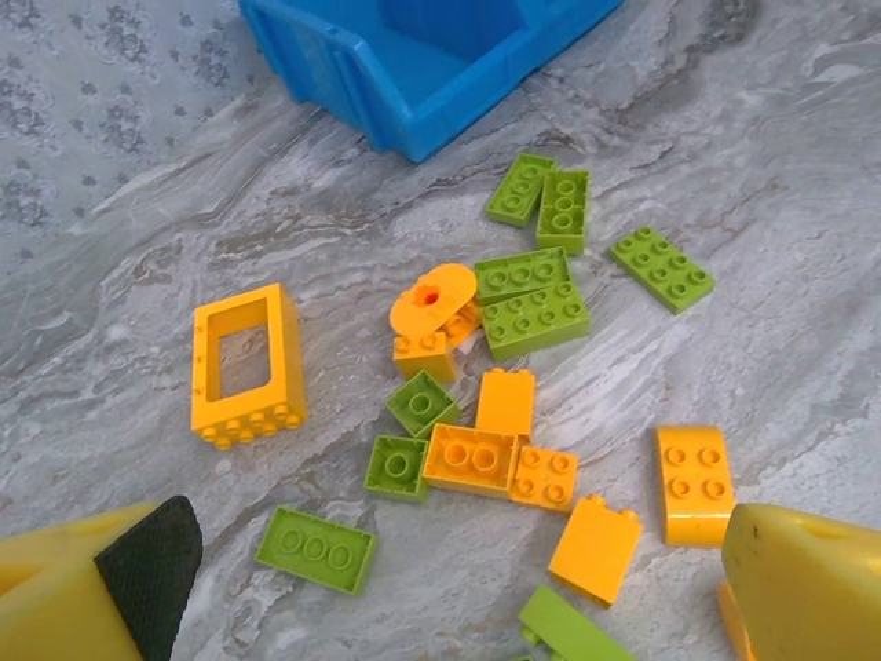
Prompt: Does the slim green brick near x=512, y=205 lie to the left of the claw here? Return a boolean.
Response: false

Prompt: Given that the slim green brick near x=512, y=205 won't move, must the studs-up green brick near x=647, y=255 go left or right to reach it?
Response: left

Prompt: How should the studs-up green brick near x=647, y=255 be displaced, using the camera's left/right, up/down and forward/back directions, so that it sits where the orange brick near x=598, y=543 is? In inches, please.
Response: 2.4 inches left, then 5.8 inches down, then 3.9 inches back

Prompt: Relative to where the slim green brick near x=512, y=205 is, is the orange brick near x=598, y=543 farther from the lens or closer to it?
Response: closer

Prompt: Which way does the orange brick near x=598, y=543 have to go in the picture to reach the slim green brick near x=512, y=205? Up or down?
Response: up

